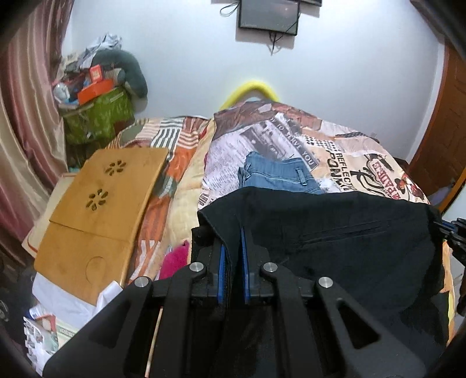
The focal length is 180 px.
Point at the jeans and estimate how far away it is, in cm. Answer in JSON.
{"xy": [290, 175], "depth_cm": 41.9}
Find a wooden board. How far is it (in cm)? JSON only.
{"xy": [114, 175], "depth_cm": 45.6}
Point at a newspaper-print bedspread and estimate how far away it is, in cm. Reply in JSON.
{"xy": [345, 160], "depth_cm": 47.9}
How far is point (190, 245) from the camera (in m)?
0.26
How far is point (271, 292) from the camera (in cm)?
6.5
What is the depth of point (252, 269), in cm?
7.7
